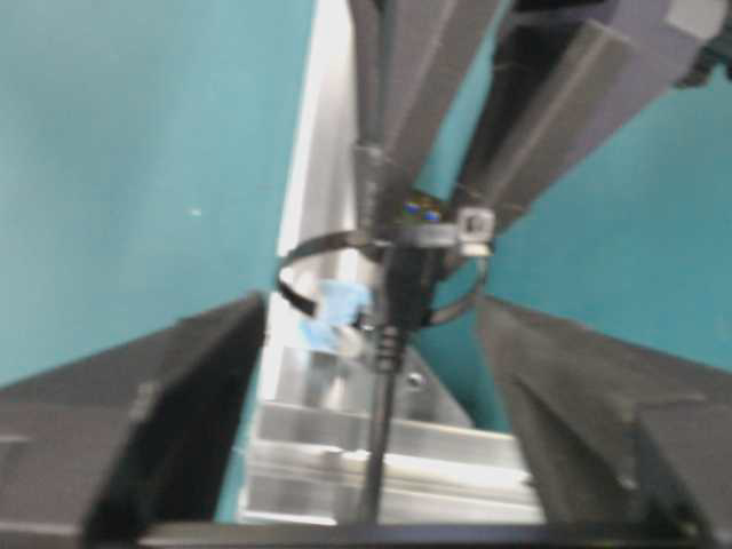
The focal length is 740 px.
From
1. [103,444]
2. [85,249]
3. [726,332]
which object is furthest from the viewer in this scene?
[726,332]

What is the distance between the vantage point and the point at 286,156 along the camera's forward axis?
264 mm

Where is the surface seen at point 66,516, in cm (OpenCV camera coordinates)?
(-2.4, 1.9, 6.0)

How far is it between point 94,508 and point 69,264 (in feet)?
0.609

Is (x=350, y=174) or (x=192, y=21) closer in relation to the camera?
(x=350, y=174)

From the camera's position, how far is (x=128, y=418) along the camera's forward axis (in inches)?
2.85

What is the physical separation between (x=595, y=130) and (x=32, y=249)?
0.576ft

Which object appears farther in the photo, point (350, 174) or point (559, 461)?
point (350, 174)

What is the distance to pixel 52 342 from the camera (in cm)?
22.2

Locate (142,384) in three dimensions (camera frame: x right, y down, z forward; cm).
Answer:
(-2.4, 1.1, 8.2)

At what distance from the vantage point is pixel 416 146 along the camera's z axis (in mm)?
132

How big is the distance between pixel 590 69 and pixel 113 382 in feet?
0.297

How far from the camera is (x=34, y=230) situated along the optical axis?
0.768 ft

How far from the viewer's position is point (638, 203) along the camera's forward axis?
292mm

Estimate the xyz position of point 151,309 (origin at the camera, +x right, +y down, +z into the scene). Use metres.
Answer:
(-0.066, 0.008, 0.232)

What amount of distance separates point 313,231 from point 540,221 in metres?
0.099

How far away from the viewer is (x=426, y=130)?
0.426 feet

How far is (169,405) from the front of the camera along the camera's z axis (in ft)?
0.271

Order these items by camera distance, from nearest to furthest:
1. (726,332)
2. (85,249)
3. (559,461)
(559,461) < (85,249) < (726,332)

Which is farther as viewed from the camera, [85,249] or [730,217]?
[730,217]

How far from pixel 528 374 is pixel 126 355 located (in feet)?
0.200

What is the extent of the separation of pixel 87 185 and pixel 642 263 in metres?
0.201

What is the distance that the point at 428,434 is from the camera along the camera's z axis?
206 millimetres
